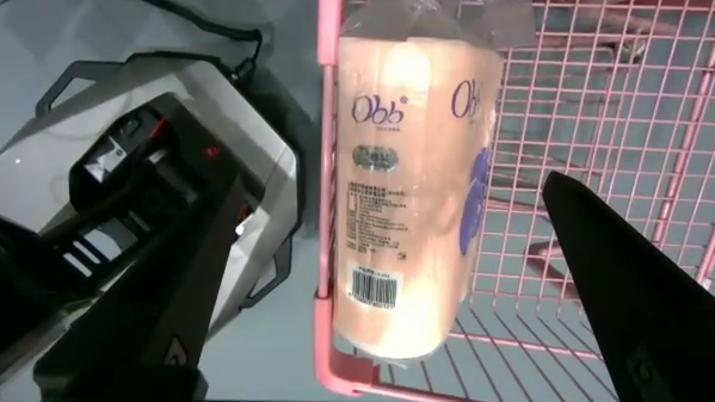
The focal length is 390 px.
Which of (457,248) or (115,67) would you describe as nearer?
(457,248)

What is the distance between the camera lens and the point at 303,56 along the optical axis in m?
0.860

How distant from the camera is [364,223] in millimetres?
227

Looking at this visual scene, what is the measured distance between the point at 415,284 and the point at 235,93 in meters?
0.600

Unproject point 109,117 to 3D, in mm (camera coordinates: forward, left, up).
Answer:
(736, 466, 157)

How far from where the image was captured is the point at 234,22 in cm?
84.8

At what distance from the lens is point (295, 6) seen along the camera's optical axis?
2.719 ft

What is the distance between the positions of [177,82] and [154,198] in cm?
25.2

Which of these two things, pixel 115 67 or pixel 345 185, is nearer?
pixel 345 185

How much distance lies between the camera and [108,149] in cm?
80.1

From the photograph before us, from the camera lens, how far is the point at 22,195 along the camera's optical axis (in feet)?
2.559

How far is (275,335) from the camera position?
1.023 meters

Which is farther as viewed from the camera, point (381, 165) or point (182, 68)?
point (182, 68)

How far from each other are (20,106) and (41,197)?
343 millimetres

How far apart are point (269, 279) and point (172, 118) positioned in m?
0.399

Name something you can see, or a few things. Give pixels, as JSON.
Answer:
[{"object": "pink cart", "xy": [328, 104]}]

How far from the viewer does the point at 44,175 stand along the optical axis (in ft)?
2.530

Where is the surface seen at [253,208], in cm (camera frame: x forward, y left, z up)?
(78.7, 20.8, -1.4)
